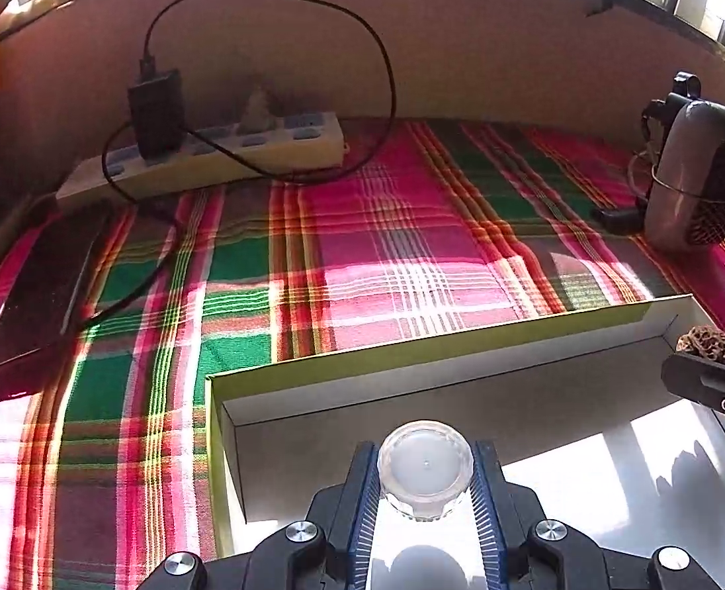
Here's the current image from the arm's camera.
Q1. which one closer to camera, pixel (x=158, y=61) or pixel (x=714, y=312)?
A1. Pixel (x=714, y=312)

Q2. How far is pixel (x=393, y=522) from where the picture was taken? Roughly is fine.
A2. About 5 inches

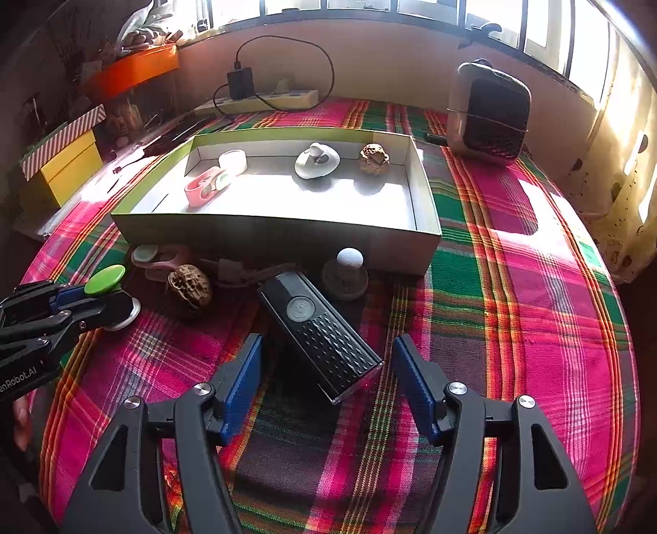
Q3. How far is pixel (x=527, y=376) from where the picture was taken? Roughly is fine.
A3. About 4 inches

